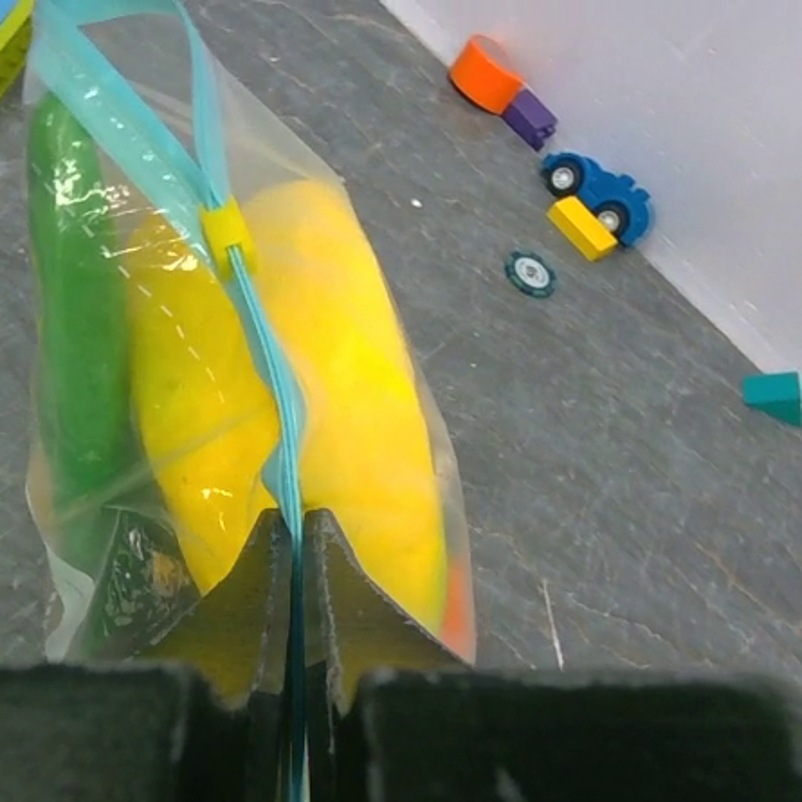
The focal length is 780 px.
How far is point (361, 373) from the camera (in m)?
0.179
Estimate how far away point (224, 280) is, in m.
0.159
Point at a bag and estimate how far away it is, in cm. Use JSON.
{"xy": [235, 404], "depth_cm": 16.4}
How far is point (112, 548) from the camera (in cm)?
19.1
